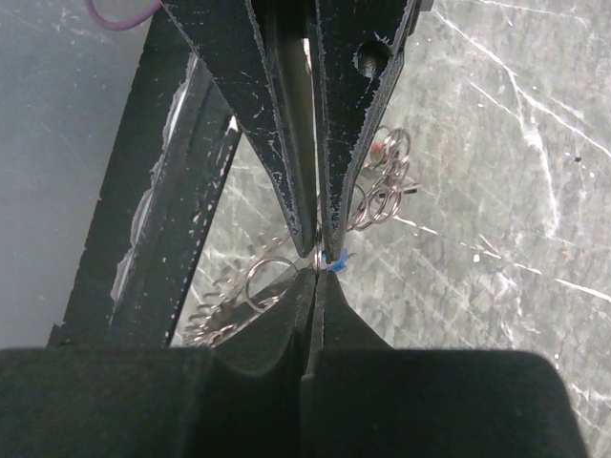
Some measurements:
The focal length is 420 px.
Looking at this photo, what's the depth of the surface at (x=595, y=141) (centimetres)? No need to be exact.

It's roughly 36cm from the lens.

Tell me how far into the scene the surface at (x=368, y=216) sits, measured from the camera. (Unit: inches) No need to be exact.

16in.

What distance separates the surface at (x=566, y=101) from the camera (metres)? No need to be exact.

I'd say 0.36m.

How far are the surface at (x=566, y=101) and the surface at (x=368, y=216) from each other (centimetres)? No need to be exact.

Roughly 21cm.

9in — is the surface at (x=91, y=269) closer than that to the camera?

nope

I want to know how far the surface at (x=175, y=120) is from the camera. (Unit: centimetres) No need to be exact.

Approximately 42cm.

